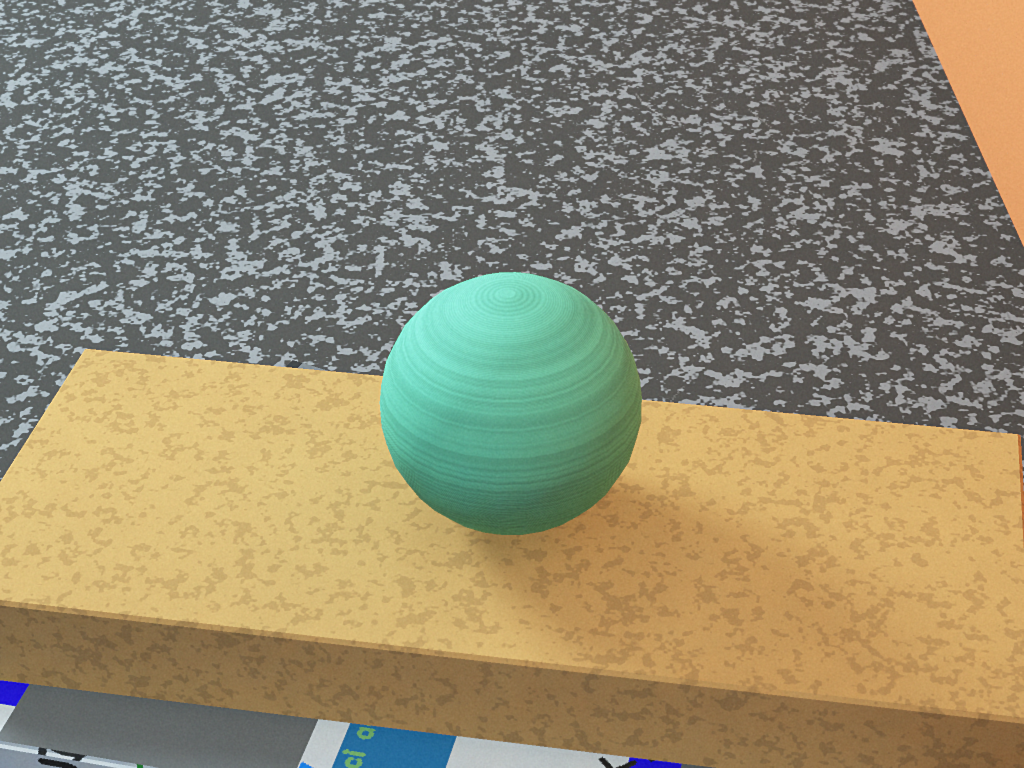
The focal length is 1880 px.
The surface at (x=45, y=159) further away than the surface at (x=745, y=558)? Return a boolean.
True
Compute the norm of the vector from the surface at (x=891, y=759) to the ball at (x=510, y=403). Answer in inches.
4.0
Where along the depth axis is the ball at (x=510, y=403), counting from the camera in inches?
14.4
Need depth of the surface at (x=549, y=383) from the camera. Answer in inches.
14.4
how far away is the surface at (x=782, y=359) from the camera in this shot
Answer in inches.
24.0
